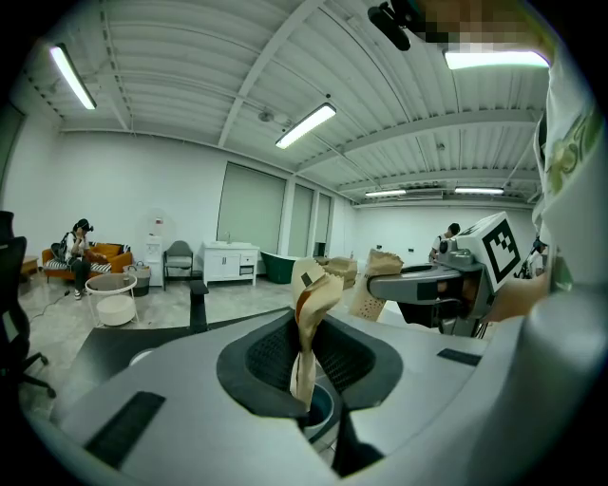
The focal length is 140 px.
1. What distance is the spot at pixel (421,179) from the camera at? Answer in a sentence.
That's 2.99 meters.
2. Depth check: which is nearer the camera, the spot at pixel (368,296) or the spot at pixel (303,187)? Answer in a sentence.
Pretty sure it's the spot at pixel (368,296).
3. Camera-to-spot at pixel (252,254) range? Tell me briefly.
Maybe 2.85 meters.
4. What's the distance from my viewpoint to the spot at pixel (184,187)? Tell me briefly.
About 2.30 meters.
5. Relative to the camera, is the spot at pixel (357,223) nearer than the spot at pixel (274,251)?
No.
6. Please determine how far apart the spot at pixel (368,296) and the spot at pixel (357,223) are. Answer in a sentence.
They're about 6.13 meters apart.
